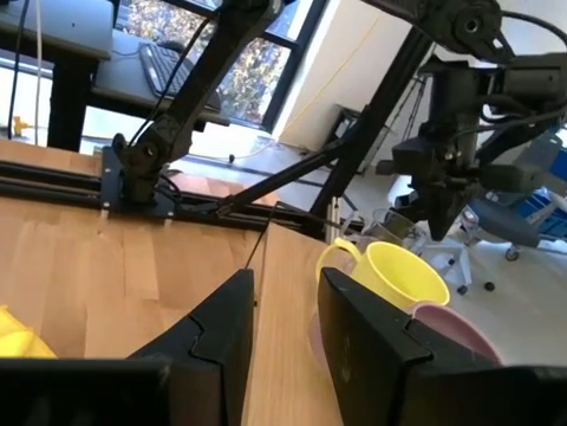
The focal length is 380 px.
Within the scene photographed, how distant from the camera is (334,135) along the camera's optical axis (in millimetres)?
3562

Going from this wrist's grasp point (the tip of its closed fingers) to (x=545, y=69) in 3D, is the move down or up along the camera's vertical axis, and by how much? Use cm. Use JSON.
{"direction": "up", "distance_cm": 17.6}

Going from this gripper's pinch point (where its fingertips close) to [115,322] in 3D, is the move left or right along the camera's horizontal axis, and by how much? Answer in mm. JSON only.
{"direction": "left", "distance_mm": 212}

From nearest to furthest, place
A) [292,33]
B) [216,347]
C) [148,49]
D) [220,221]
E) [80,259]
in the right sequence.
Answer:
[216,347]
[80,259]
[220,221]
[148,49]
[292,33]

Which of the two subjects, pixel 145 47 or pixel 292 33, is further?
pixel 292 33

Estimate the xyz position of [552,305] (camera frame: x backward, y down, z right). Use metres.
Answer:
(-3.196, 0.739, 2.127)

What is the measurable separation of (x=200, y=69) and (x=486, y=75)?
36.1 centimetres

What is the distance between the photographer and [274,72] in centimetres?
345.0

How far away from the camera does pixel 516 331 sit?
2.619 meters

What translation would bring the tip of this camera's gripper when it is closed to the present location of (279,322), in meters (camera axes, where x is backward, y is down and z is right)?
(-0.267, 0.088, -0.006)

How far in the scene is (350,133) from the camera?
723 millimetres

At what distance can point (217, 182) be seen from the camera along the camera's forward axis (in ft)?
2.778

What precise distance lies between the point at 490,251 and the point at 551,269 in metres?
0.788

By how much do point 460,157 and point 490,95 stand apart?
0.250 feet

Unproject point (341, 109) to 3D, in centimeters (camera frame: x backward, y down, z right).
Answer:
(-342.7, -90.9, 50.6)

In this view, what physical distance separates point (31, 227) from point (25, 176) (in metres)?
0.121

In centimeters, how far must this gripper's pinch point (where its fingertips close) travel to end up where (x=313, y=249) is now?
41.3

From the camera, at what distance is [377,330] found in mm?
69

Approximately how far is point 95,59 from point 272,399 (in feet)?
2.714

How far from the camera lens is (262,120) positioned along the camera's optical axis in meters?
3.663

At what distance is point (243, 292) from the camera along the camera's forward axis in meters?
0.085

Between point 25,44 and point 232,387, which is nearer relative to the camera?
point 232,387

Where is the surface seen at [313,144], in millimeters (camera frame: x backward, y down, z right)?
(-3585, -628, 270)

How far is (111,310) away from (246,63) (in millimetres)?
3237

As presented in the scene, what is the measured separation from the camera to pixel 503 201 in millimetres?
3216

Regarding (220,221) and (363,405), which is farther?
(220,221)

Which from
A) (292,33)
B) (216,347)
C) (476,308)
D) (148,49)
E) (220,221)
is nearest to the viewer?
(216,347)
